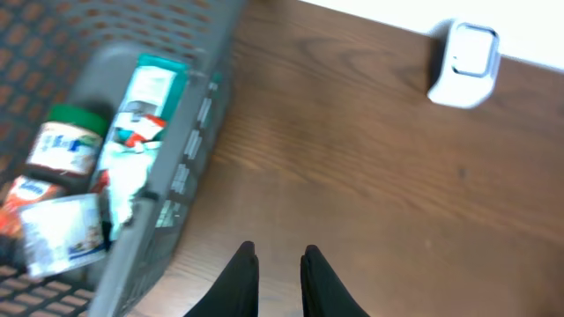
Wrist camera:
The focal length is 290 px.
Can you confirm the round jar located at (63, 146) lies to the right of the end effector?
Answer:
No
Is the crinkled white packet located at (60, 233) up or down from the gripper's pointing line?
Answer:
down
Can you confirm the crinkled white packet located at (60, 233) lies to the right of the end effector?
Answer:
No
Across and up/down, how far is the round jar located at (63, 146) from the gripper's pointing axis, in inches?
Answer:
11 left; 3 down
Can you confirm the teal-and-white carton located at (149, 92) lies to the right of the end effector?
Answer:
No
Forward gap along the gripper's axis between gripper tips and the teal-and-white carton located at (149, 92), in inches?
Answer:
14
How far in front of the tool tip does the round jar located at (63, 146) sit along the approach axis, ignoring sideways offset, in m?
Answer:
0.26
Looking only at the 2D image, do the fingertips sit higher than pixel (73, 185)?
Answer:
No
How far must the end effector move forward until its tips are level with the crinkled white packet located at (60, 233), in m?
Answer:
0.18
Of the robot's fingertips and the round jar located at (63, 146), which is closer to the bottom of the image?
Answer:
The robot's fingertips
